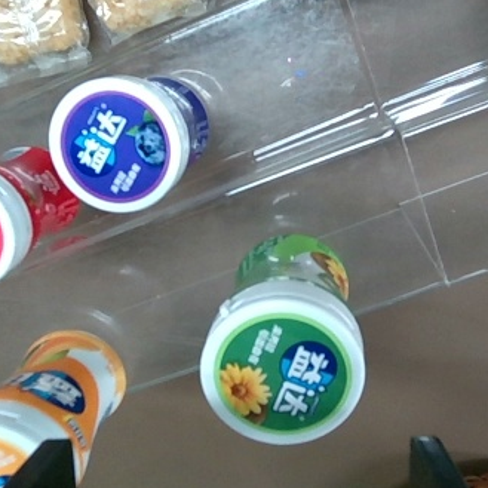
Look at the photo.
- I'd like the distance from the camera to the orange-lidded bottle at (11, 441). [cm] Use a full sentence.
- The orange-lidded bottle at (11, 441) sits 20.2 centimeters from the camera.
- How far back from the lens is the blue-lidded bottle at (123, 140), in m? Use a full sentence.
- Measured from the camera, the blue-lidded bottle at (123, 140) is 0.230 meters away.
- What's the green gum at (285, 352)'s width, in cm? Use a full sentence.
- Side to side, the width of the green gum at (285, 352) is about 5.4 centimeters.
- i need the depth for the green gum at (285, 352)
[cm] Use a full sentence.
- The distance between the lens and the green gum at (285, 352) is 18.7 centimeters.
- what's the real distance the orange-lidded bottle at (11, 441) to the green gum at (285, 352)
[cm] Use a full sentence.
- The orange-lidded bottle at (11, 441) and the green gum at (285, 352) are 10.5 centimeters apart.
